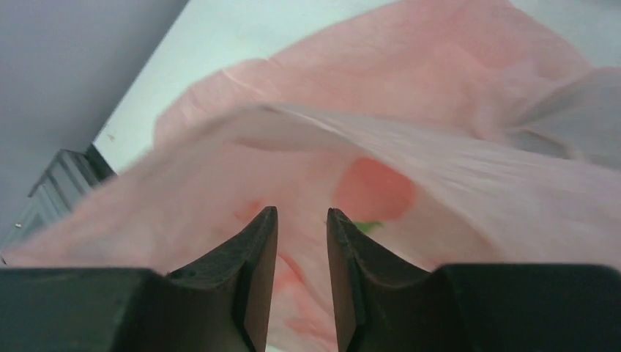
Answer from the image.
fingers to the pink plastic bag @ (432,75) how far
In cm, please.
Around 19.2 cm to the pink plastic bag @ (432,75).
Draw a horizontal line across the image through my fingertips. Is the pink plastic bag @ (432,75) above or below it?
The pink plastic bag @ (432,75) appears above the fingertips in the image.
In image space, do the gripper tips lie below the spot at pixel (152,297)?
No.
